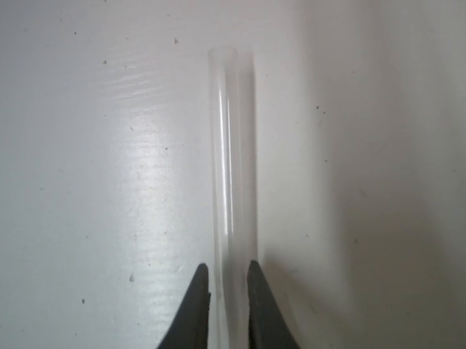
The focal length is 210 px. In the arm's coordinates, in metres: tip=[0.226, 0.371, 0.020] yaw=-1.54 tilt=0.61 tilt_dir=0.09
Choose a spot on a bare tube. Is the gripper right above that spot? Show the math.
Bare tube: at (233, 218)
Going straight down, the gripper lands at: (224, 268)
Error right in the picture ≈ 0.005 m
Error up in the picture ≈ 0.022 m
Picture right, in the arm's axes = (cos(yaw), sin(yaw)) = (cos(-1.54), sin(-1.54)) = (0.031, -1.000)
Picture up, in the arm's axes = (-sin(yaw), cos(yaw)) = (1.000, 0.031)
Move = error right * picture right + error up * picture up = 0.005 * (0.031, -1.000) + 0.022 * (1.000, 0.031) = (0.022, -0.004) m
Target = tip + move = (0.226, 0.371) + (0.022, -0.004) = (0.248, 0.367) m
Length of the move = sqrt(0.022^2 + (-0.004)^2) = 0.022 m
Lined up (within 0.02 m)? 0.022 >= 0.02, so no
